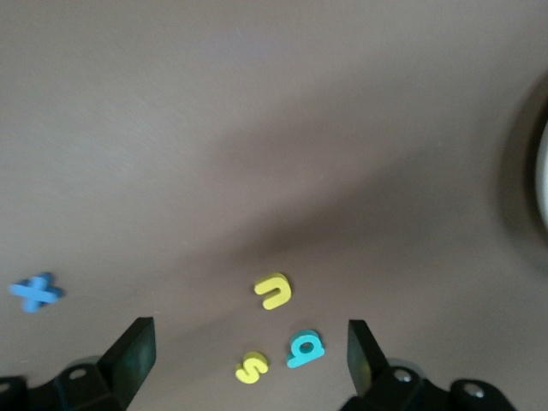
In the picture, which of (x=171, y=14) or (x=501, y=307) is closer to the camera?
(x=171, y=14)

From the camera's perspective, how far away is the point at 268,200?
239 mm

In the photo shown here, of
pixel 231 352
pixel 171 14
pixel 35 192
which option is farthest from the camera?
pixel 231 352

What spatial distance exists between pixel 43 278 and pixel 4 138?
10.0 centimetres

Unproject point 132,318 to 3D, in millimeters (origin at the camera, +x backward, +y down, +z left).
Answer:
(-254, 86, 111)

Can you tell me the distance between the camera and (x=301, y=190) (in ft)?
0.78

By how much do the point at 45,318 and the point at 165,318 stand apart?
3.54 inches

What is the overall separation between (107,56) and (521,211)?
315 millimetres

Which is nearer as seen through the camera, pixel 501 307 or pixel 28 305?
pixel 28 305

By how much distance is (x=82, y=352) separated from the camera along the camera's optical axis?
25.8cm

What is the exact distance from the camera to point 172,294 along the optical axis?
25.1 cm

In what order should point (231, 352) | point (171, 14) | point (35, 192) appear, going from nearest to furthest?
point (171, 14) < point (35, 192) < point (231, 352)

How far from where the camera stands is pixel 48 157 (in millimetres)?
223

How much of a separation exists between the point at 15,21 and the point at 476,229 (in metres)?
0.34

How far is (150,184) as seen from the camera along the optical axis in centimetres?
23.1

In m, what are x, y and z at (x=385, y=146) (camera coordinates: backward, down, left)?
(-0.235, -0.043, -0.078)

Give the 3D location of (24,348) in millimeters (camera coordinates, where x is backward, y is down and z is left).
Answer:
(-254, 110, 195)

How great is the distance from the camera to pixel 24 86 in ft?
0.69

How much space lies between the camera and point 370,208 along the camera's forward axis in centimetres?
24.5

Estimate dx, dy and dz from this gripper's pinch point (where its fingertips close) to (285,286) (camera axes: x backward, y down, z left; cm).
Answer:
(-8.3, 0.0, -1.8)

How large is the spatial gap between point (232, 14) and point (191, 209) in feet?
0.43

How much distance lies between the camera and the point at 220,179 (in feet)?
0.77

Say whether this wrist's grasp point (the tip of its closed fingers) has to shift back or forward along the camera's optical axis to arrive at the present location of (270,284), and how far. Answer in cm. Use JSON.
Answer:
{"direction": "forward", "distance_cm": 8.2}

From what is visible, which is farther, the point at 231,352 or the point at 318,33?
the point at 231,352

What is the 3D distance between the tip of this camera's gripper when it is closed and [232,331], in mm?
108

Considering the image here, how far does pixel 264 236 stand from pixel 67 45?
0.18 meters

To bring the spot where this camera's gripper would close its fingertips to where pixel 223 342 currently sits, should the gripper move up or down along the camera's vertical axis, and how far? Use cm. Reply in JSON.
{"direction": "down", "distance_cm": 4.9}
